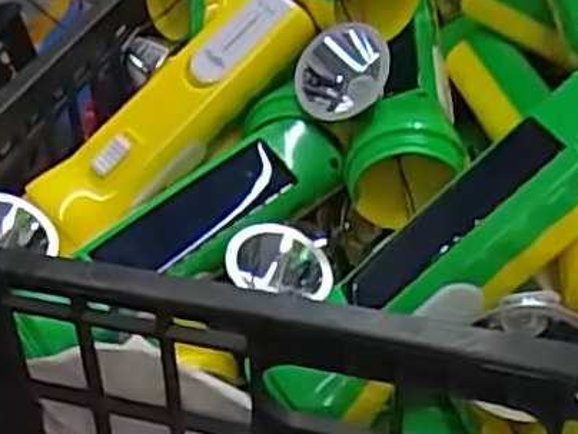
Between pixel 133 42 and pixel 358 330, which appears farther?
pixel 133 42

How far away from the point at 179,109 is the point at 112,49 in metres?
0.10

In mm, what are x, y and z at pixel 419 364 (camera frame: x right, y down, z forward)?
(39, 44, 263)

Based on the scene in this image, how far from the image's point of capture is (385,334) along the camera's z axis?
25.9cm

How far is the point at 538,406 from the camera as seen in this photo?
265 millimetres

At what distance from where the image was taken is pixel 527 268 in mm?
297

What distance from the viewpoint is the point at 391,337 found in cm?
25.8

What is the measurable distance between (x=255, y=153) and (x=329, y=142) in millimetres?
34

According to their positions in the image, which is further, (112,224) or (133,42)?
(133,42)

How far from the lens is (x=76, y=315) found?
298mm

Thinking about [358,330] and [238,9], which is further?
[238,9]

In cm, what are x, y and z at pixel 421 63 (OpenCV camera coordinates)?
(6.7, -7.9, 44.1)

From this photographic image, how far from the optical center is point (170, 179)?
386 mm

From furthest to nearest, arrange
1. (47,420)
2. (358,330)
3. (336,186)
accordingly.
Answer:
(336,186) → (47,420) → (358,330)

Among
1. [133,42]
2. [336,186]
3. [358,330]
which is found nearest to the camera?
[358,330]

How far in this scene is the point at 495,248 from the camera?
0.982 feet

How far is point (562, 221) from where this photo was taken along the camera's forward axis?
0.29 metres

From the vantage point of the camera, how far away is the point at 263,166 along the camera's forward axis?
0.38 m

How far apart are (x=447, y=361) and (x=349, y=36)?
6.54 inches

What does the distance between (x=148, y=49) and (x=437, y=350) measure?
0.930ft

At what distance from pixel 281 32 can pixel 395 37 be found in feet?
0.20

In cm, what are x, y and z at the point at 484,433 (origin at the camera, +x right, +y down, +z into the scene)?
(7.1, 7.9, 32.2)

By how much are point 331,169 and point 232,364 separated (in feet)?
0.33
